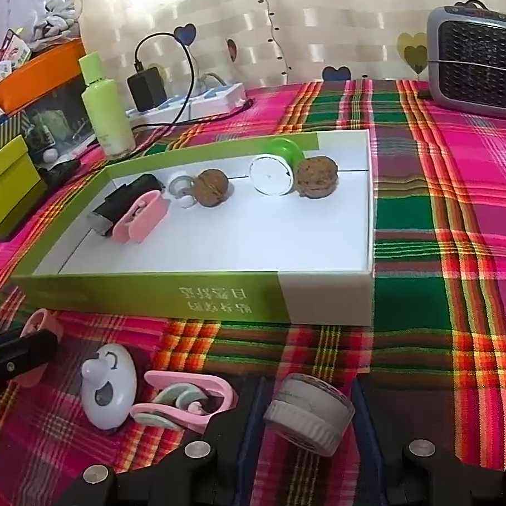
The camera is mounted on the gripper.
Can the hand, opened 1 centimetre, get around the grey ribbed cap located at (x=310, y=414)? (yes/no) no
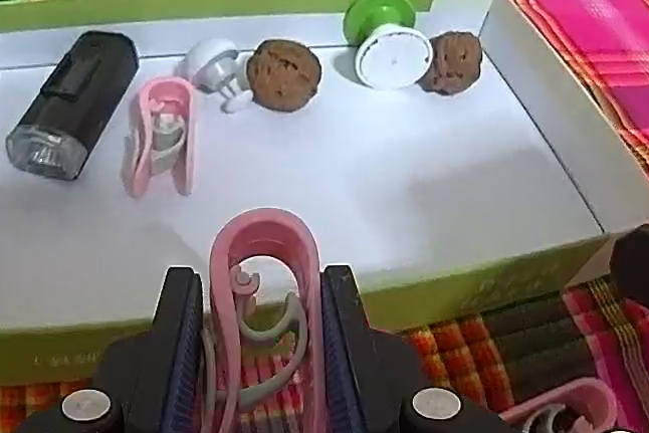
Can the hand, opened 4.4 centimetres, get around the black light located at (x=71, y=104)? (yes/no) yes
